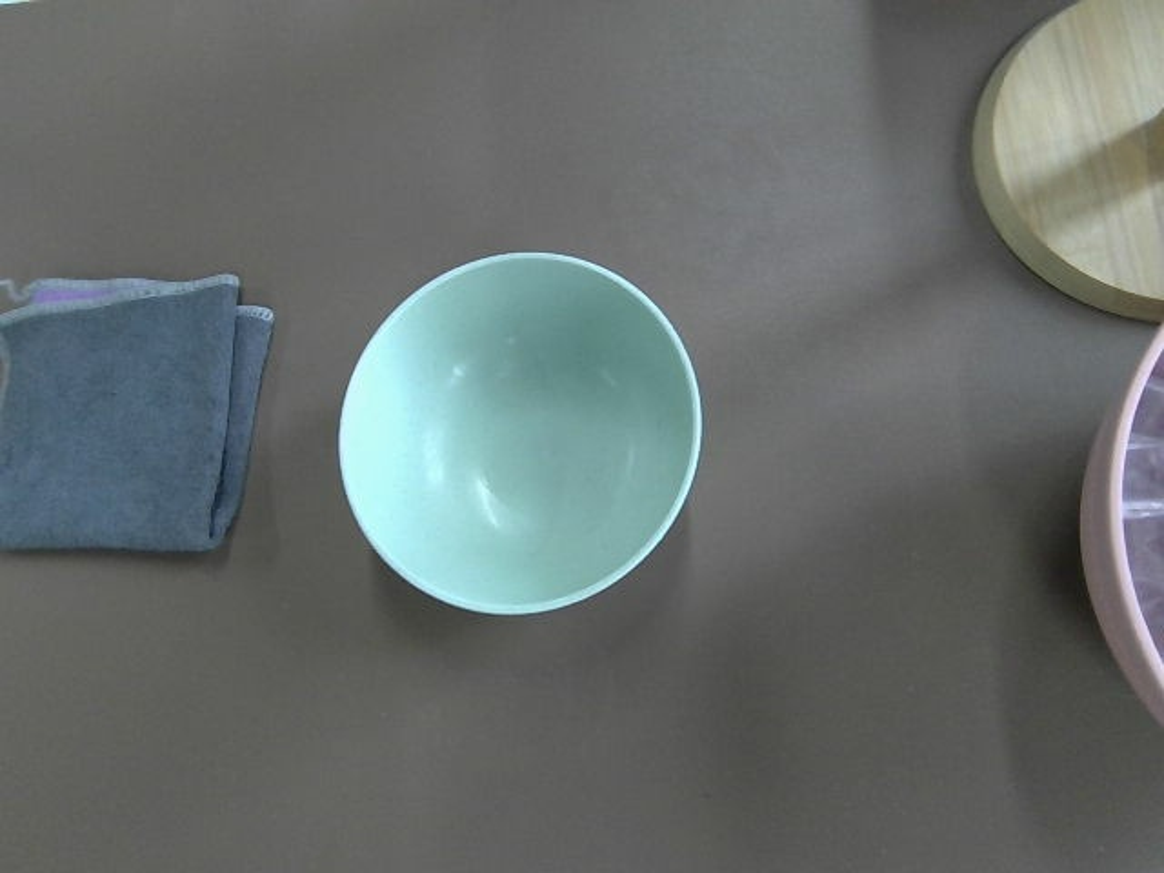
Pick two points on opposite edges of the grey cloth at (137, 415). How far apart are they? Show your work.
Physical size ≈ 12.9 cm
Endpoints: (137, 279), (137, 550)
Size in pixels = 550 - 279 = 271 px
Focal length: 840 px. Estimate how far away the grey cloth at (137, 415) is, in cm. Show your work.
Depth = focal length * physical size / size in pixels = 840 * 12.9 / 271 = 40.0 cm
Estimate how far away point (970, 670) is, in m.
0.318
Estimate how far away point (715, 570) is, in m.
0.340
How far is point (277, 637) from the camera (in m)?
0.361
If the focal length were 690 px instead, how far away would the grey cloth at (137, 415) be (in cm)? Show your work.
Depth = focal length * physical size / size in pixels = 690 * 12.9 / 271 = 32.8 cm
